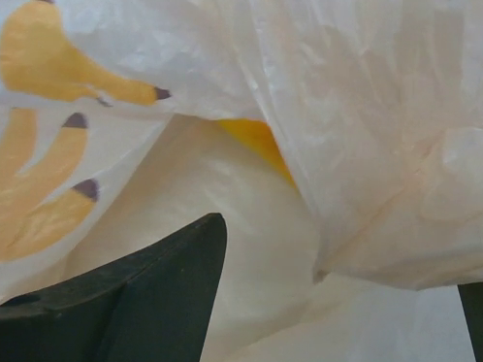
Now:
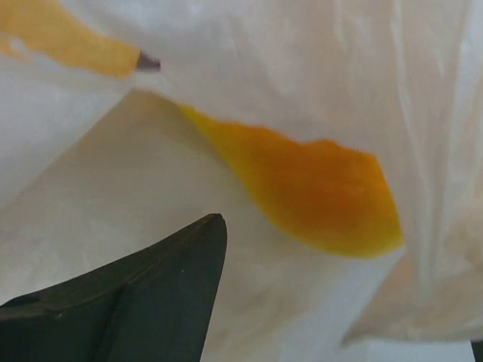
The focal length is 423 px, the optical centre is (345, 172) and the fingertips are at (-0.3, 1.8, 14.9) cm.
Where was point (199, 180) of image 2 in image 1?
[255, 191]
